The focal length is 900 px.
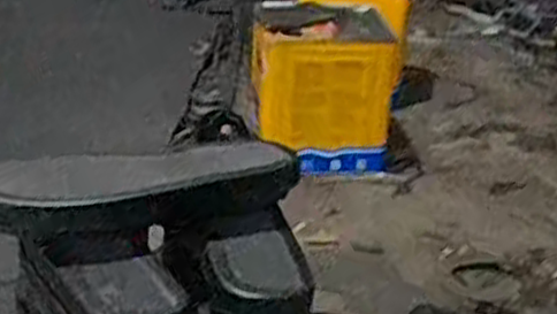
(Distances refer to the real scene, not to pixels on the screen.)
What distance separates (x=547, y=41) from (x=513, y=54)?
109mm

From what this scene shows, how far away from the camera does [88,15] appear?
8.365ft

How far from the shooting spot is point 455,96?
191.9cm

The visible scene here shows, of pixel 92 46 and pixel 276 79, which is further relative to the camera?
pixel 92 46

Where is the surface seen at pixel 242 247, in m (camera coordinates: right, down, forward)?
(-0.026, 0.066, 0.658)

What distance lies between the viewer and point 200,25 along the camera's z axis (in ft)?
7.84

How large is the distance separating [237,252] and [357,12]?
1.03 meters

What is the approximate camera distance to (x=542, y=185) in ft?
4.83

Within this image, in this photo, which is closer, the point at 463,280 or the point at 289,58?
the point at 463,280

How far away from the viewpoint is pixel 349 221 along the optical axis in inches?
59.08

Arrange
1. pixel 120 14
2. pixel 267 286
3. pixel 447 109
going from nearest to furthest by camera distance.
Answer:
pixel 267 286
pixel 447 109
pixel 120 14

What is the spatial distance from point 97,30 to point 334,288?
1.53 metres

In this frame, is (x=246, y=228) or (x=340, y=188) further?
(x=340, y=188)

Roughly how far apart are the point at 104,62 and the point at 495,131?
1242 millimetres

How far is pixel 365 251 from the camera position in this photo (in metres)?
1.27

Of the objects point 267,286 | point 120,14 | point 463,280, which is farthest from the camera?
point 120,14

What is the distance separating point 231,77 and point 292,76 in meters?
0.42

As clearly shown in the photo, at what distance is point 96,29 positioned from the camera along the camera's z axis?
2.55m

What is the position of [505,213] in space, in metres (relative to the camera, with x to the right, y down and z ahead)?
(0.384, 0.095, 1.522)

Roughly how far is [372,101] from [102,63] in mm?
1245

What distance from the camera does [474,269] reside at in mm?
1298

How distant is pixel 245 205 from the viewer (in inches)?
26.42

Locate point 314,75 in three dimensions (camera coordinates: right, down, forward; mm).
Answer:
(60, -135, 1497)
